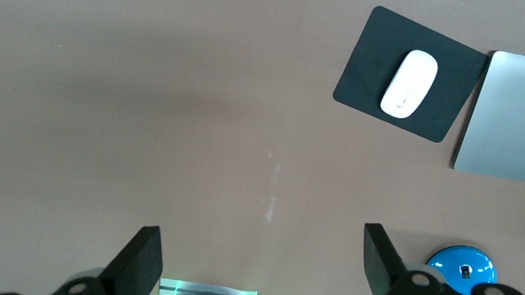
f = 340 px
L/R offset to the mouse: Right 199 mm.
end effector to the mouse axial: 371 mm.
